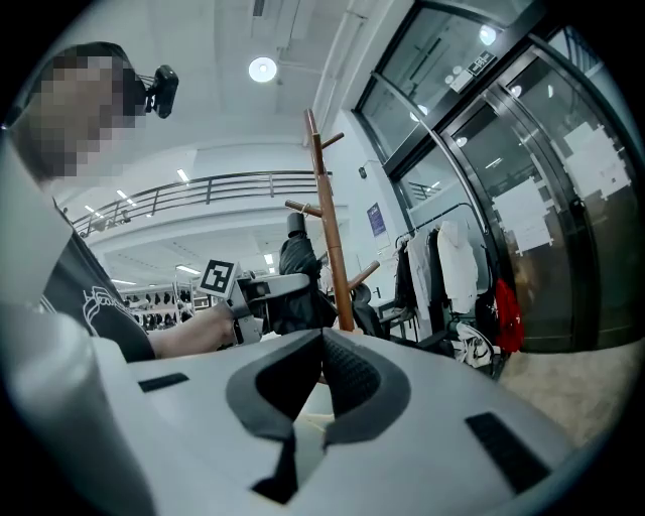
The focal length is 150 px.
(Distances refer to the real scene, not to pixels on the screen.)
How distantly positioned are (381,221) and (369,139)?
1527 millimetres

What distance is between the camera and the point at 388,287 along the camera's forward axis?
6.617 feet

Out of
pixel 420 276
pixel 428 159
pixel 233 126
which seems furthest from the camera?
pixel 233 126

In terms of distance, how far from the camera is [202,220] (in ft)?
7.078

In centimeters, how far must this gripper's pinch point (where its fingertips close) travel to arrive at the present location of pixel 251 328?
15.8

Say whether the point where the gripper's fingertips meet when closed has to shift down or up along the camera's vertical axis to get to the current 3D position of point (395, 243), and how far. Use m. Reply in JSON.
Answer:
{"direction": "up", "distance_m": 0.210}

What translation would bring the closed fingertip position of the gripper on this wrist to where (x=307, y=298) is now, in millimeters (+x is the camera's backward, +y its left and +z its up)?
(-129, 17, -15)

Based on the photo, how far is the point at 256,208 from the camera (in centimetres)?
239.6

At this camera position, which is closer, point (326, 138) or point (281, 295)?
point (281, 295)

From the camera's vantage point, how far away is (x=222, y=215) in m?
2.264

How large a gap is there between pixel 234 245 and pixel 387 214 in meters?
3.488

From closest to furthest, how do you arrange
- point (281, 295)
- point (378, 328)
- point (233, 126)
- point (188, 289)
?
1. point (281, 295)
2. point (378, 328)
3. point (188, 289)
4. point (233, 126)

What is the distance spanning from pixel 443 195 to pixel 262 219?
102.61 inches

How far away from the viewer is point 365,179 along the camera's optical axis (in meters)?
2.152

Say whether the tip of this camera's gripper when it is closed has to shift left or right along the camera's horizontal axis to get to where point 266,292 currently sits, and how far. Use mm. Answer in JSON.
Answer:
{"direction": "left", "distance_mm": 81}

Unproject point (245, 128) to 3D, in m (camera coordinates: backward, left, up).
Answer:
(-2.666, 1.776, 2.935)

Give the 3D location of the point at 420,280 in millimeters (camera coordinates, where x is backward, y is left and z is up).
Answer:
(-1251, -900, -226)

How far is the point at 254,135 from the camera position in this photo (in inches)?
113.63

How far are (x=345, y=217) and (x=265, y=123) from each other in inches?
114.42

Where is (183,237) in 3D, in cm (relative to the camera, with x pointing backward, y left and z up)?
(-209.0, 240.3, 32.5)

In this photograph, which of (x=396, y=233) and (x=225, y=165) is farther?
(x=225, y=165)

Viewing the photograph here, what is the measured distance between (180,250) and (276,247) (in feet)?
8.206

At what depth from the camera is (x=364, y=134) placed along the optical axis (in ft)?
7.202

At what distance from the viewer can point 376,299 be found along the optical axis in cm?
218.2

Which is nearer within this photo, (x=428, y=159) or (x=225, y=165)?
(x=428, y=159)

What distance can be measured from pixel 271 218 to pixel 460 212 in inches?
101.14

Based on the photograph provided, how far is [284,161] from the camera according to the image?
9.967 feet
